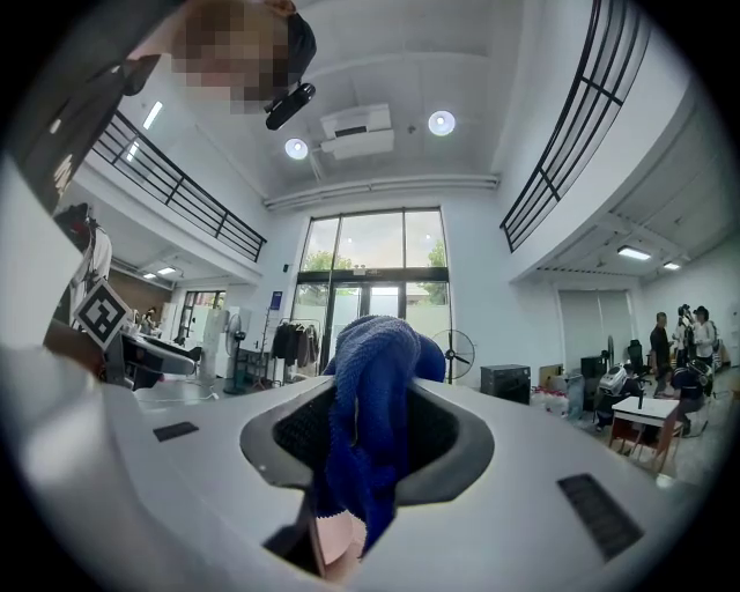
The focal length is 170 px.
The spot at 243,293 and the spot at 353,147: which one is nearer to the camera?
spot at 353,147
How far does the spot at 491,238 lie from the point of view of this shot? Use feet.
10.6
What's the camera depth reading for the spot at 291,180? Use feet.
15.4
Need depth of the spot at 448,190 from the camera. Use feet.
12.2
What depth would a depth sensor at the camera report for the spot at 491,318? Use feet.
9.2
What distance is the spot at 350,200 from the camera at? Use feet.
13.9
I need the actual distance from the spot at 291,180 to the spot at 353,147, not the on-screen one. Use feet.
8.4
